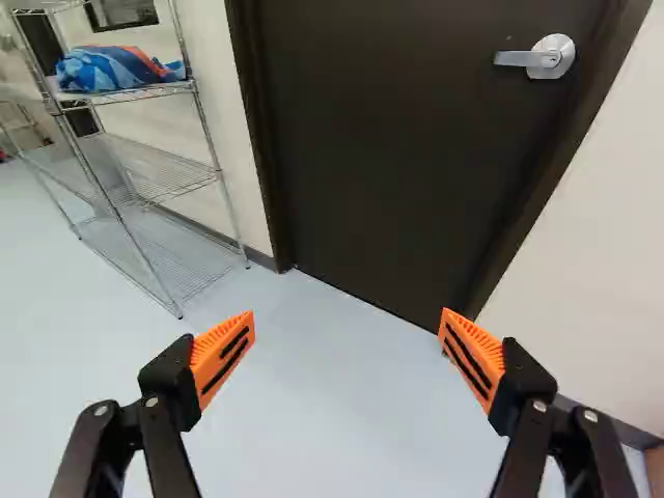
Input: depth from camera for the silver lever handle at [548, 57]
Report lengths in cm. A rough figure will do.
Output: 44 cm
Input: depth from camera for the point at [89, 264]
Report lengths in cm. A rough figure will do.
Output: 129 cm
Input: depth from camera for the door at [384, 155]
Report lengths in cm. A rough figure will do.
Output: 71 cm
